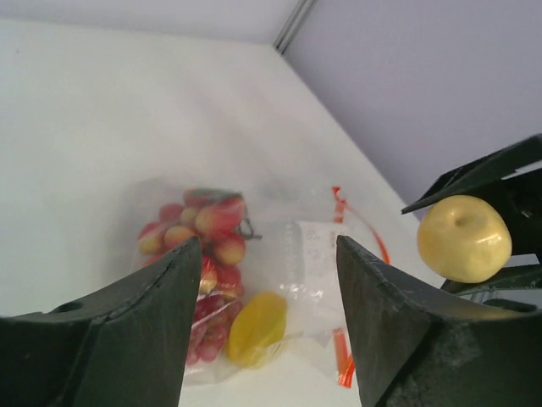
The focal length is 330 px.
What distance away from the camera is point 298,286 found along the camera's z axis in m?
0.301

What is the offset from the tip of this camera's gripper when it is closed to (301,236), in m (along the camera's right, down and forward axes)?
(0.029, 0.013, 0.168)

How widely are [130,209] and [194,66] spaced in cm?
36.2

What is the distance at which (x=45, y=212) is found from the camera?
0.342 m

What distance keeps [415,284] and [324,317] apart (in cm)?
22.4

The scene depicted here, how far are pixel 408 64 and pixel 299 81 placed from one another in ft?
0.843

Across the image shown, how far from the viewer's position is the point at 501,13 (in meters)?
0.595

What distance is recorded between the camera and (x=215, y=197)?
0.359 metres

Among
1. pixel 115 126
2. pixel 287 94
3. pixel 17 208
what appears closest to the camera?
pixel 17 208

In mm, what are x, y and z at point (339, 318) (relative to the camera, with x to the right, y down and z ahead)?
(60, 105, 302)

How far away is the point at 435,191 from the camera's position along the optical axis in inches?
13.11

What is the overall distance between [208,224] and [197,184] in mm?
148

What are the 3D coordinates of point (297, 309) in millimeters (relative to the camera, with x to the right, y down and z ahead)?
(22, 98, 305)

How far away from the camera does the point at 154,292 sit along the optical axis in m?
0.089

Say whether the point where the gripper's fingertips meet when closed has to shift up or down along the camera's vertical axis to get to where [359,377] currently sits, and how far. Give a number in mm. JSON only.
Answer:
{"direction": "down", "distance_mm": 41}

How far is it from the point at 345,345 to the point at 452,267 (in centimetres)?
11.8

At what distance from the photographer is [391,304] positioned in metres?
0.081

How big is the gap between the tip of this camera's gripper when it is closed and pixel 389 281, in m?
0.067

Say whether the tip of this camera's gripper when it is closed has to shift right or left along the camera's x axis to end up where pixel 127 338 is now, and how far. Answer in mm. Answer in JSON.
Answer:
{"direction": "left", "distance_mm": 30}

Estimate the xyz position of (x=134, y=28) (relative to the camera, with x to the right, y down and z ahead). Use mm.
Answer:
(-258, -325, 604)

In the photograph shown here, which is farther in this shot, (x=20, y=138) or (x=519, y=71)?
(x=519, y=71)

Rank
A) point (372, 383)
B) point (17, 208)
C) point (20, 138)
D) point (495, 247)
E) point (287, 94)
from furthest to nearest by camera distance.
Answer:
point (287, 94), point (20, 138), point (17, 208), point (495, 247), point (372, 383)

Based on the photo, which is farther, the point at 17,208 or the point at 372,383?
the point at 17,208

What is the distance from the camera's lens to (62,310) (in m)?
0.072

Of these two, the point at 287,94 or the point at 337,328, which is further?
the point at 287,94

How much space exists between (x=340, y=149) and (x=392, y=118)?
0.155 meters

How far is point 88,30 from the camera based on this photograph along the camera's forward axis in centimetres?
53.6
